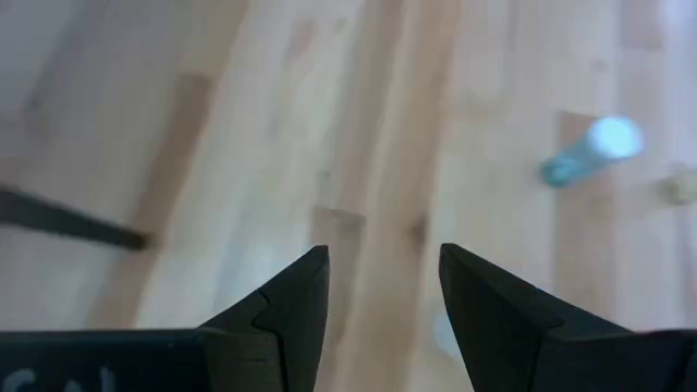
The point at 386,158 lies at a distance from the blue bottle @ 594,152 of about 0.130 m.
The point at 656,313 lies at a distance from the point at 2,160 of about 0.466 m.
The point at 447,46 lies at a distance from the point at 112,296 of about 0.307 m.
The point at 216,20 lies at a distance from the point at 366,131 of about 0.157 m.
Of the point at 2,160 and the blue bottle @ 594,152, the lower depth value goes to the blue bottle @ 594,152.
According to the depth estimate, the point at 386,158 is 0.260 m from the camera.
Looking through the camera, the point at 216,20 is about 0.287 m away.
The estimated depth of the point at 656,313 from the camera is 0.238 m.
